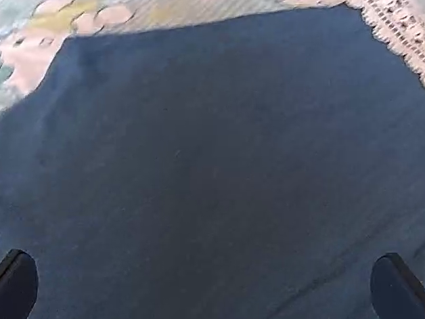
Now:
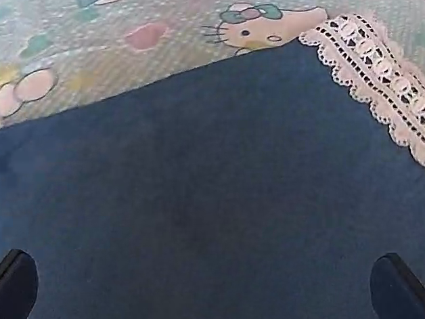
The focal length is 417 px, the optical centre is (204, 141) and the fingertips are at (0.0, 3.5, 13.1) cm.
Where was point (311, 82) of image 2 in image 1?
[356, 35]
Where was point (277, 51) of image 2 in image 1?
[328, 10]
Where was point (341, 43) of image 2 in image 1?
[381, 9]
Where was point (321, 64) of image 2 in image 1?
[364, 23]
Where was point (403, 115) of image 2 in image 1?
out of view
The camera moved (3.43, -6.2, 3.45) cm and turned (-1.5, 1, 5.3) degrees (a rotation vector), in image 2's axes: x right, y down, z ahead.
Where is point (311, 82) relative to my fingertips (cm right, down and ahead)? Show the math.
Same point in image 1: (356, 35)
Lens distortion: too large to triangulate
Depth ≈ 26.6 cm
Right of the camera ≈ 7.1 cm
Down from the camera ≈ -3.9 cm
From the fingertips = (right, down, depth) - fingertips = (7.1, -3.9, 26.6) - (0.0, 3.5, 13.1) = (7.1, -7.4, 13.5) cm
If I closed now, would that point be between the fingertips? no
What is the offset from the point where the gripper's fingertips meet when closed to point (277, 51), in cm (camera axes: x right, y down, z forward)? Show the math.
Same point in image 1: (328, 10)
Lens distortion: too large to triangulate
Depth ≈ 28.4 cm
Right of the camera ≈ 5.2 cm
Down from the camera ≈ -6.3 cm
From the fingertips = (right, down, depth) - fingertips = (5.2, -6.3, 28.4) - (0.0, 3.5, 13.1) = (5.2, -9.8, 15.3) cm
If I closed now, would that point be between the fingertips? no
